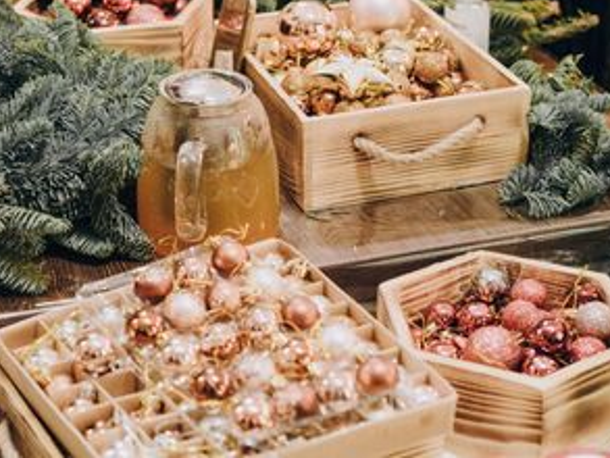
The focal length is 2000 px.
For my lab report, what is the width of the glass teapot located at 207,163? A rough figure will do. 14cm
Checking: how far is the wooden box with ornaments located at 382,100 from my camera right now? A rough figure will do. 223cm
Depth estimate for the glass teapot located at 207,163, please. A rough figure will do. 206cm
